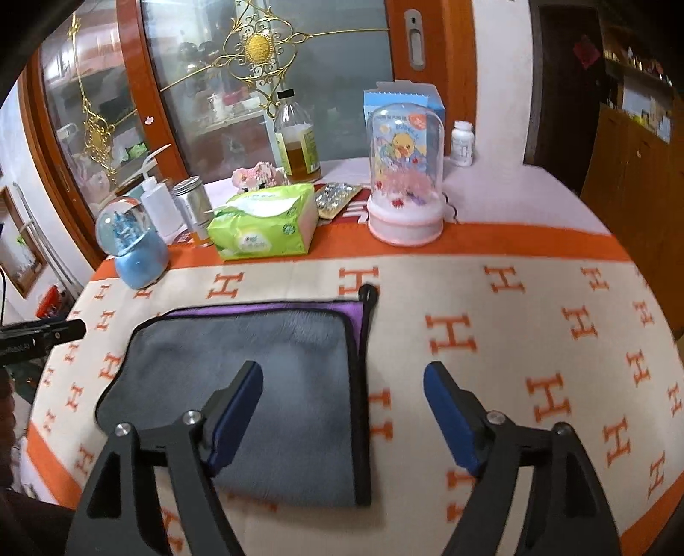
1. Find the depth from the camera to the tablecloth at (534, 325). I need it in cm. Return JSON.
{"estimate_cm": 22.4}
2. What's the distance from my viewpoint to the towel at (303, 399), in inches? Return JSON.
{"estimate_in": 7.8}
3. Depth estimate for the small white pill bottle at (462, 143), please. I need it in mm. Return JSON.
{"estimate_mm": 454}
